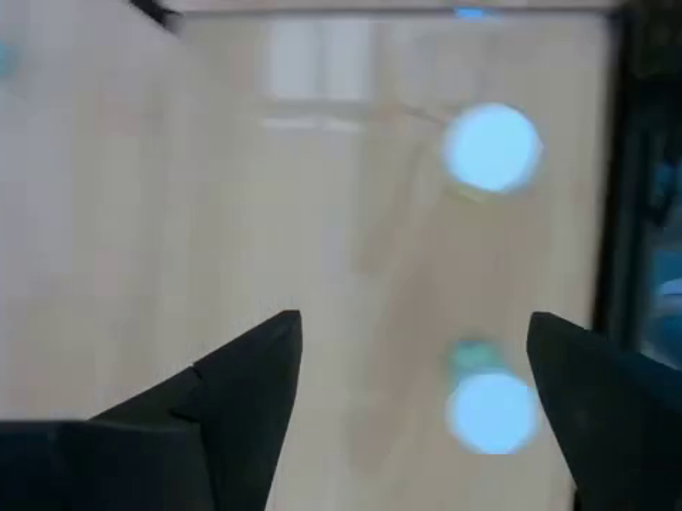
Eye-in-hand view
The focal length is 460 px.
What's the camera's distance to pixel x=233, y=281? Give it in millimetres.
About 222 mm.
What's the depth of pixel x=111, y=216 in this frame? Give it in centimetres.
About 28.4 cm.
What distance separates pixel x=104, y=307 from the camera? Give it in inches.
About 11.2 in.
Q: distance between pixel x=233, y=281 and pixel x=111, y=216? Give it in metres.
About 0.112 m.
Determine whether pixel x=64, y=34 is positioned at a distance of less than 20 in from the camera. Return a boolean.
True
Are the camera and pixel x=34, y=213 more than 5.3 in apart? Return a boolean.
True
